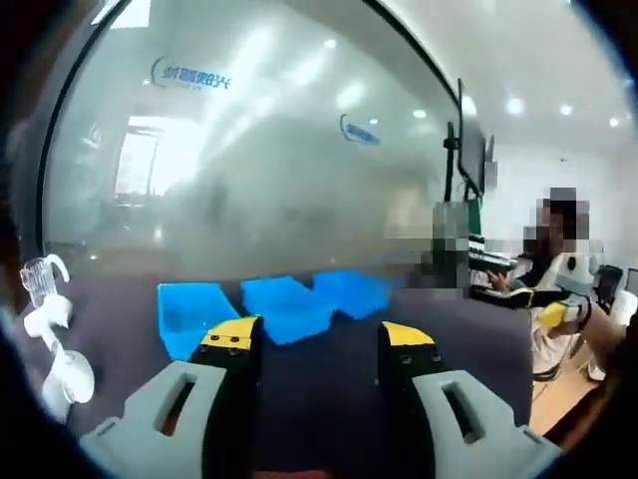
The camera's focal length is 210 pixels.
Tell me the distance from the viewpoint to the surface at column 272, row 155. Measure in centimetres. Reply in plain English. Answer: The estimated depth of the surface at column 272, row 155 from the camera is 56.0 centimetres.
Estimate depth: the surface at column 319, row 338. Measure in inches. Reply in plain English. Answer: The camera is separated from the surface at column 319, row 338 by 13.1 inches.
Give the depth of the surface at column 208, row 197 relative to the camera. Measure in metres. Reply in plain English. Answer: Measured from the camera, the surface at column 208, row 197 is 0.473 metres away.
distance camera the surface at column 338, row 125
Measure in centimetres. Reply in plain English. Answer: The surface at column 338, row 125 lies at roughly 68.5 centimetres from the camera.
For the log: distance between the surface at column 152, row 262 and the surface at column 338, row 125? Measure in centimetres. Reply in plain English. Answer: The real-world distance between the surface at column 152, row 262 and the surface at column 338, row 125 is approximately 72.7 centimetres.
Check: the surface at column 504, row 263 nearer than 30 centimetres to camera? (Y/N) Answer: N
